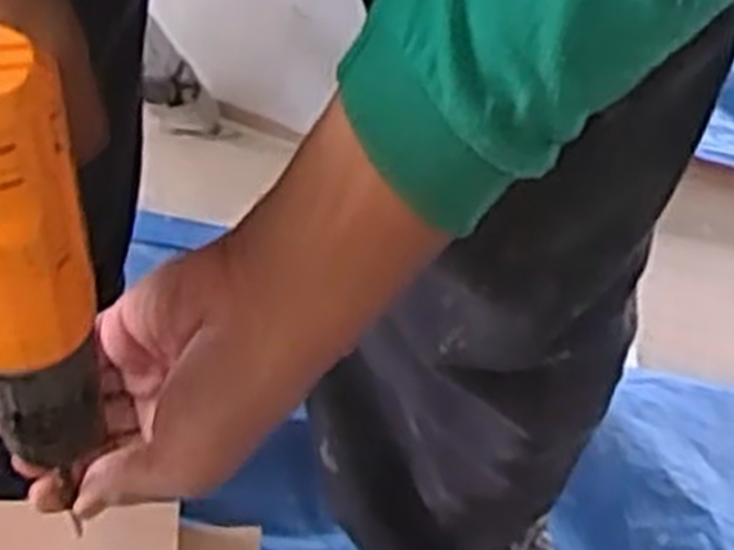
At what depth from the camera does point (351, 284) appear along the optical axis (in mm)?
439

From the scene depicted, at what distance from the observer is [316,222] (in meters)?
0.436

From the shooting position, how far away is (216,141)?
120.3 cm

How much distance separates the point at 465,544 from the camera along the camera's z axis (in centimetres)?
79.9

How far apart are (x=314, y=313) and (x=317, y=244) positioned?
0.025m

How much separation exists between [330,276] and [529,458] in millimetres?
287

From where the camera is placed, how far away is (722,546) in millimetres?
962

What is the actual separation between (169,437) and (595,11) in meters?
0.227

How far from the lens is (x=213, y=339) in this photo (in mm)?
455

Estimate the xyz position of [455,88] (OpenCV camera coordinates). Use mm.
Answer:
(28, -59, 382)

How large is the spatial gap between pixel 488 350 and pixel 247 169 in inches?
26.67

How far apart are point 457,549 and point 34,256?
493 millimetres

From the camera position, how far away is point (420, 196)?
1.352 feet

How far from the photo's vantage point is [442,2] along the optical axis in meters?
0.379

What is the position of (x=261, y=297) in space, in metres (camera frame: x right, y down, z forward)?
(-0.039, 0.008, 0.446)

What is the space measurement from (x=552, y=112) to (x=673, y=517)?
0.660 meters

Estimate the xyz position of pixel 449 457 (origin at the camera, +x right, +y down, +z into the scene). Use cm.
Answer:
(4.8, 10.7, 73.7)

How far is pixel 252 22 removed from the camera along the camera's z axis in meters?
1.109
